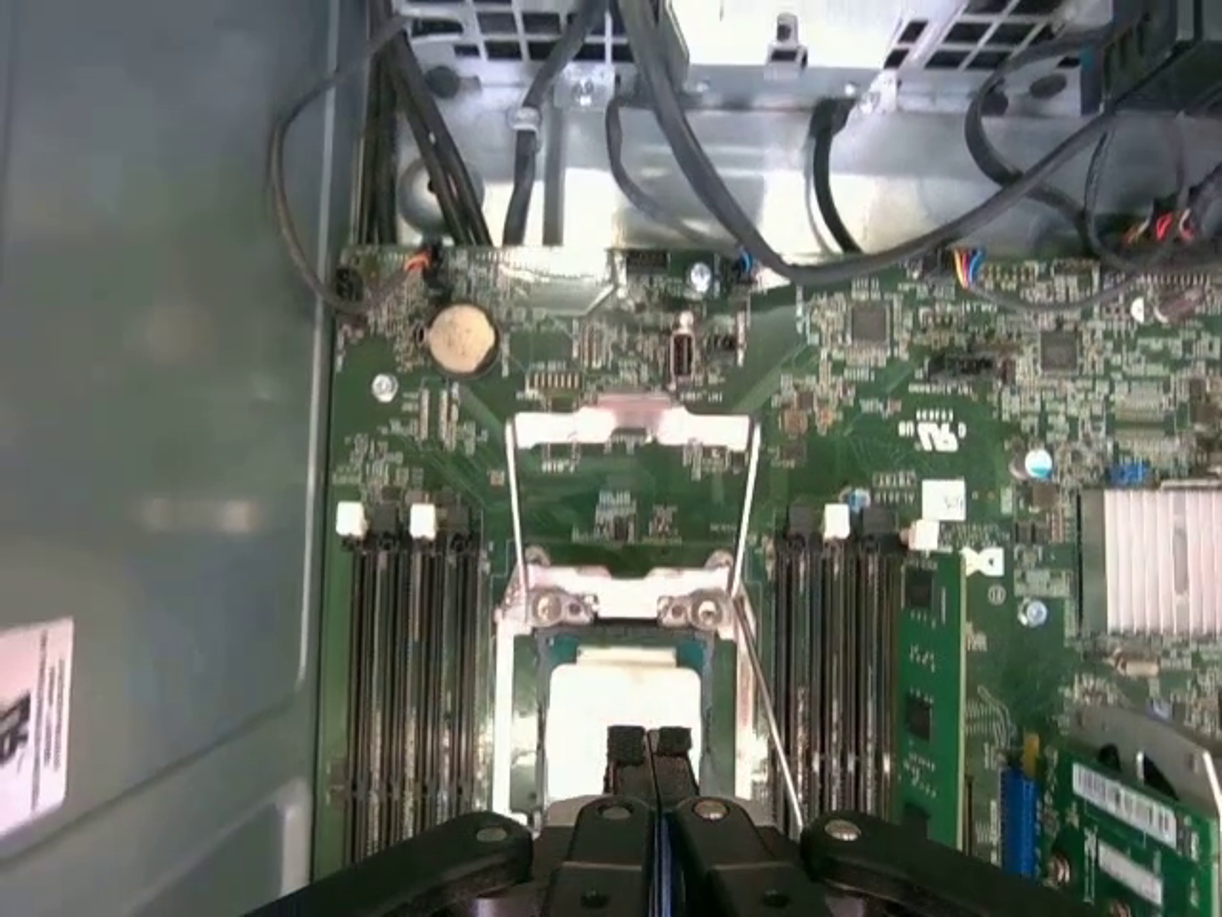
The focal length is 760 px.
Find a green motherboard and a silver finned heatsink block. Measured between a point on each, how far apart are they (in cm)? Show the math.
Green motherboard: pixel (596, 447), depth ≈ 22.6 cm
Silver finned heatsink block: pixel (1152, 543), depth ≈ 21.5 cm
Difference in the image plane ≈ 16.2 cm
Depth difference = 22.6 - 21.5 = 1.1 cm
Distance = √(difference in the image plane² + depth difference²) = √(16.2² + 1.1²) = 16.2 cm
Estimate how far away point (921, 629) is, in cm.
20.4
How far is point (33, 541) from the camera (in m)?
0.113
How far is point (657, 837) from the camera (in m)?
0.113
